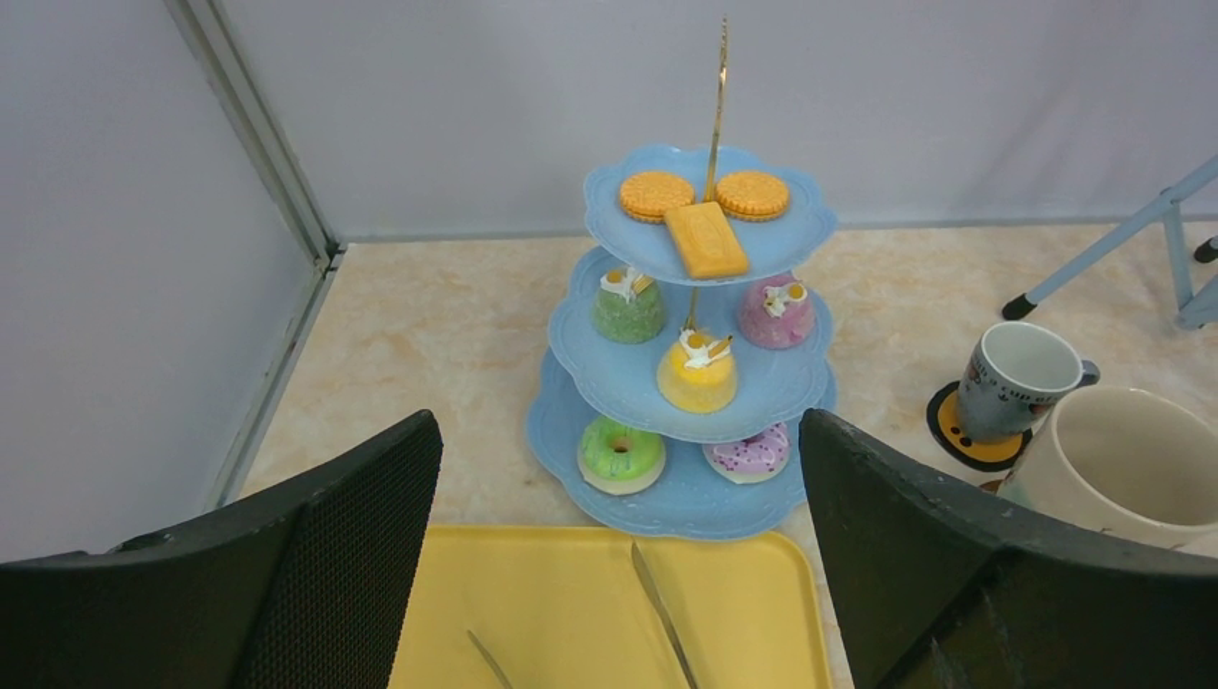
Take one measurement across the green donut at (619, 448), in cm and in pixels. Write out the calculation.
True span ≈ 6.4 cm
Edge pixels: (580, 446), (659, 472)
Span in the image = √((659 - 580)² + (472 - 446)²) = 83 px
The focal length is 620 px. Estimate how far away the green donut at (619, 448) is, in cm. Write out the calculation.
Depth = focal length × true span / span in the image = 620 × 6.4 / 83 = 47.8 cm
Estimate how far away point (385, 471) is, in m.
0.11
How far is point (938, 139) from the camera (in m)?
0.65
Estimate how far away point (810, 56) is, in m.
0.59
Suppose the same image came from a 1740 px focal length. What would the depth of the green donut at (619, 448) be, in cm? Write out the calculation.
Depth = focal length × true span / span in the image = 1740 × 6.4 / 83 = 134.2 cm
